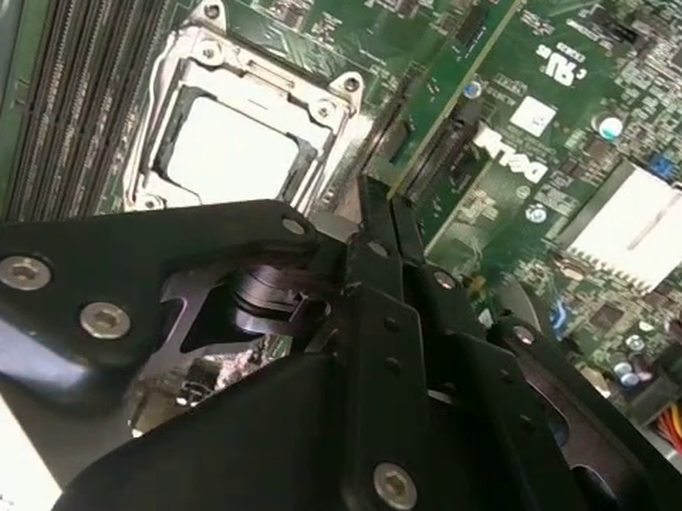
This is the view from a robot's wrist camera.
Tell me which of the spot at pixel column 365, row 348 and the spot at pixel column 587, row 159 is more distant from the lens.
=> The spot at pixel column 587, row 159.
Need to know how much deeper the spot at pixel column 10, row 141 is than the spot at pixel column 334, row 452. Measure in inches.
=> 6 inches.
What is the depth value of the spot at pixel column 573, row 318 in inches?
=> 10 inches.
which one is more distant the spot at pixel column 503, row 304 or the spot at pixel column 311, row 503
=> The spot at pixel column 503, row 304.
